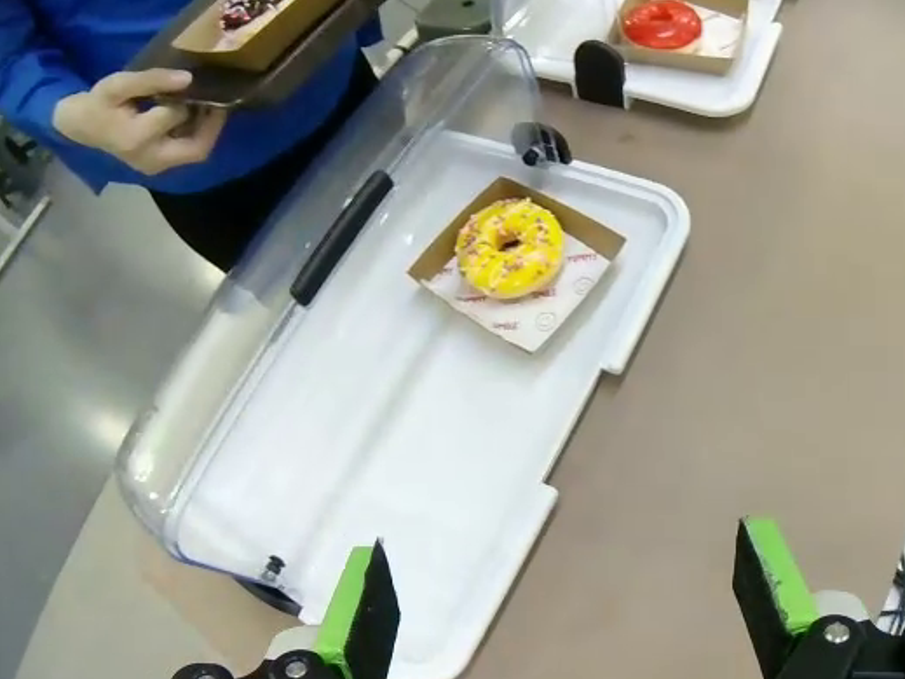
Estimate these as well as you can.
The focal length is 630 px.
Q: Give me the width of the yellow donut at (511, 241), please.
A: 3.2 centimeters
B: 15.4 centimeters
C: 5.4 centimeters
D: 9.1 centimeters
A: D
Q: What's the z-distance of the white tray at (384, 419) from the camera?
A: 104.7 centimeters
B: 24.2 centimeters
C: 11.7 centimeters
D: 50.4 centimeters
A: D
